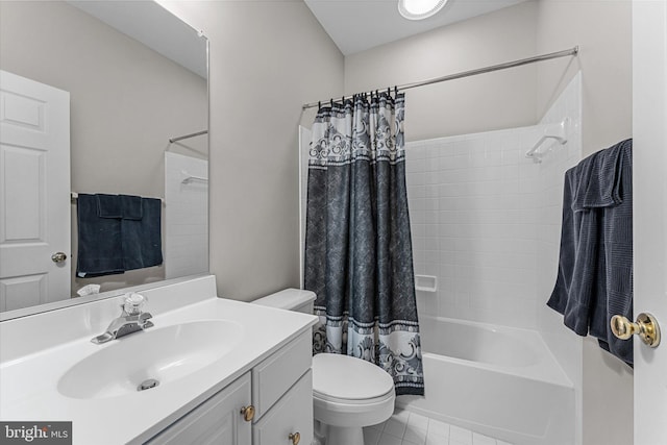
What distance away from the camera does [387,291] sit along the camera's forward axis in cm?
162

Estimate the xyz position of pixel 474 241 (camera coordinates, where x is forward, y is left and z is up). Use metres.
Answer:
(2.18, -1.06, -0.14)

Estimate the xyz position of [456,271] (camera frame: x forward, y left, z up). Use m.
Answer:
(2.23, -0.95, -0.38)

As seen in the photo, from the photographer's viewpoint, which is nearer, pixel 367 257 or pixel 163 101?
pixel 163 101

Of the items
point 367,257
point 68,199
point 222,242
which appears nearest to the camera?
point 68,199

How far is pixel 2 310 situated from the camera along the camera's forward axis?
2.41 feet

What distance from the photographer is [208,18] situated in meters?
1.26

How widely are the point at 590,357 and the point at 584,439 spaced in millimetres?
375

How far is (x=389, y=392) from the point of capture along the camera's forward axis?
4.13ft

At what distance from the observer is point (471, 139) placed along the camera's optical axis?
218 centimetres

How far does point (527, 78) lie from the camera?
2.05m

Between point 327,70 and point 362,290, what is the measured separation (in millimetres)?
1713

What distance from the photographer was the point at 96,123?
2.98 ft

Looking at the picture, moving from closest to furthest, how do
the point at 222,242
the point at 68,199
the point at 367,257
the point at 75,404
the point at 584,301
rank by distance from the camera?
the point at 75,404 → the point at 68,199 → the point at 584,301 → the point at 222,242 → the point at 367,257

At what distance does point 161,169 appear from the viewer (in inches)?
43.4

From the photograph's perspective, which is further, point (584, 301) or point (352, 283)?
point (352, 283)

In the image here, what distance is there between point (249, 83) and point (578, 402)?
215 cm

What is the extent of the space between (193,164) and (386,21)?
1.82 m

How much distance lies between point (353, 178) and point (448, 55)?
1380 millimetres

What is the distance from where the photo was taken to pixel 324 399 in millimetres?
1217

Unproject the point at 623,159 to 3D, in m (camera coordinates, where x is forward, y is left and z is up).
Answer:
(0.89, -0.88, 0.19)

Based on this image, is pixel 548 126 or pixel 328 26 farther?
pixel 328 26

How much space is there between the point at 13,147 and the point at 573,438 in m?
2.33
